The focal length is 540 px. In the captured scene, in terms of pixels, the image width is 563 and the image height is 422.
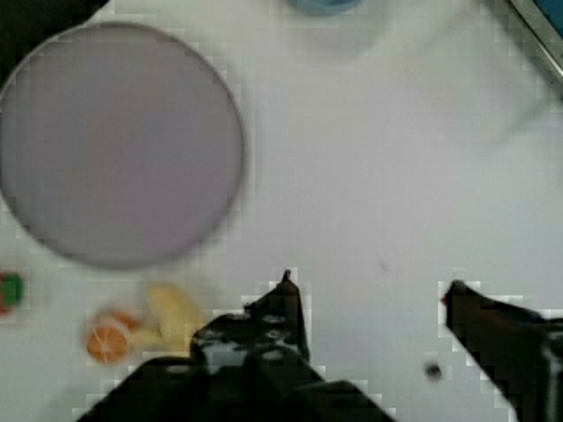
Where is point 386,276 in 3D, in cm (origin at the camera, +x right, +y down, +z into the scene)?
(10.7, 6.8, 55.8)

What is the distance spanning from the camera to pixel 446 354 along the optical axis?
1.818 ft

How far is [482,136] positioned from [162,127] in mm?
330

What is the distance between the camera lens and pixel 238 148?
560 mm

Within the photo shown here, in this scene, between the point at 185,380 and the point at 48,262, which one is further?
the point at 48,262

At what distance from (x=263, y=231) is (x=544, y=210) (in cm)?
28.9

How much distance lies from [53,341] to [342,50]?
42.6 centimetres

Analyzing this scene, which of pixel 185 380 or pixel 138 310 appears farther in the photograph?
pixel 138 310

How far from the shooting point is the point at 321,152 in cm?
56.5

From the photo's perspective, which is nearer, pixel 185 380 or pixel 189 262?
pixel 185 380

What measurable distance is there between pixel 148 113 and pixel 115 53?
6.9 centimetres

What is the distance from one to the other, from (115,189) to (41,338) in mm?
174

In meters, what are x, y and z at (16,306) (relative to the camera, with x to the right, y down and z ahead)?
(-0.274, 0.099, 0.558)

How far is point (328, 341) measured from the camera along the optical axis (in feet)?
1.822

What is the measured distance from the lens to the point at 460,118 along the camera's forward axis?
0.566 metres

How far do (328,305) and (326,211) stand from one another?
0.096 m

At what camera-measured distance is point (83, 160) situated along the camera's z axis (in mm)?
546

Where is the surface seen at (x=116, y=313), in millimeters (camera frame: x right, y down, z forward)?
(-169, 106, 558)

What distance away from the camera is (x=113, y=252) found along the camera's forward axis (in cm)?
54.7

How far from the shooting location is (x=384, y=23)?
1.871 feet

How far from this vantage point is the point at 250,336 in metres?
0.121
